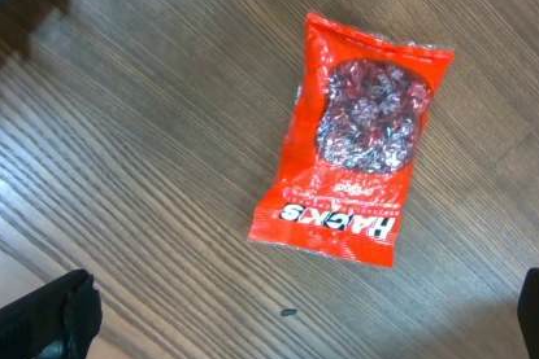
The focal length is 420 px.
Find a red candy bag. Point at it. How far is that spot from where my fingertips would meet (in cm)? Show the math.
Where the fingertips would meet: pixel (306, 292), depth ≈ 9.5 cm
Red candy bag: pixel (353, 143), depth ≈ 28.1 cm
Forward = object depth - fingertip depth = 28.1 - 9.5 = 18.6 cm
Right of the fingertips ≈ 3.0 cm
Down from the fingertips ≈ -3.4 cm
Total distance = √(forward² + right² + down²) = √(18.6² + 3.0² + (-3.4)²) = 19.1 cm
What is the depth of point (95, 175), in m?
0.288
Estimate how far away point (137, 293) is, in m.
0.309
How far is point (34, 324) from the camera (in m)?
0.074
